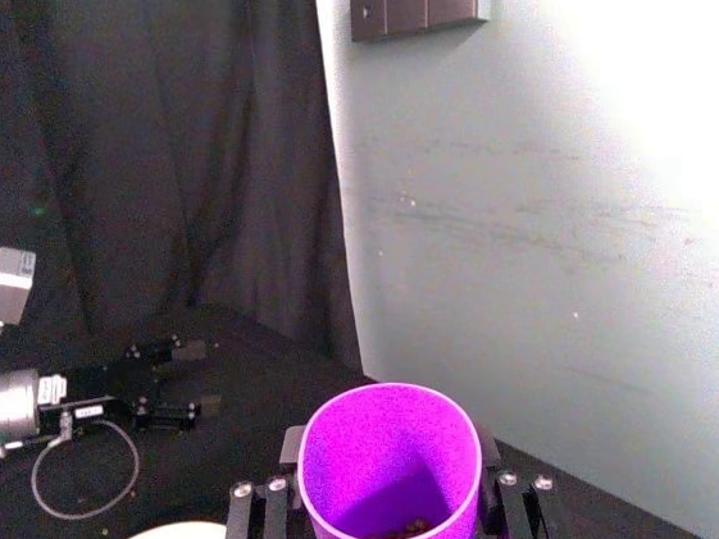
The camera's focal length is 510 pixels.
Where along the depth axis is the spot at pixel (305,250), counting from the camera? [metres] The spot at pixel (305,250) sits about 1.010 m away.
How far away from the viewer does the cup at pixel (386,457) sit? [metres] About 0.166 m from the camera.
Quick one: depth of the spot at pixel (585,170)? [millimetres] About 692 mm.
